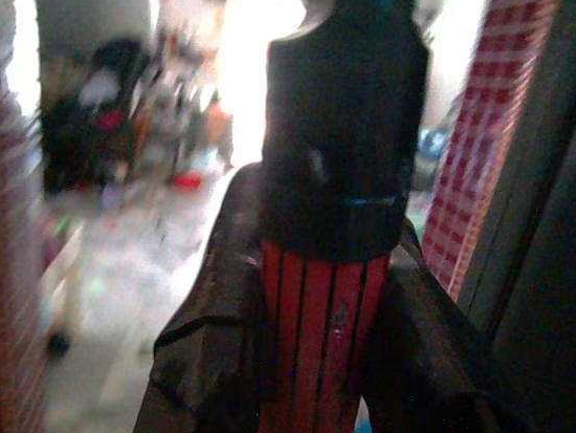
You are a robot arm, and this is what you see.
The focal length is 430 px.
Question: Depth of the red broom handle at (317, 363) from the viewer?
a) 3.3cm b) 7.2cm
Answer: b

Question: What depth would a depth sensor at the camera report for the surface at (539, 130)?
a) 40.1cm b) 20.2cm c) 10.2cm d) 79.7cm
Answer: d

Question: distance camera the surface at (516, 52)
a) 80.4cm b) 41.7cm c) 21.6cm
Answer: a

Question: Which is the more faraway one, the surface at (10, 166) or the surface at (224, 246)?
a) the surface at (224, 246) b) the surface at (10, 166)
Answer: b

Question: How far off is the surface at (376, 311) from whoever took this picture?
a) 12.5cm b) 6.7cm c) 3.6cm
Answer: b

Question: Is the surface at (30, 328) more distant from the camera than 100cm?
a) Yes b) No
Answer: b

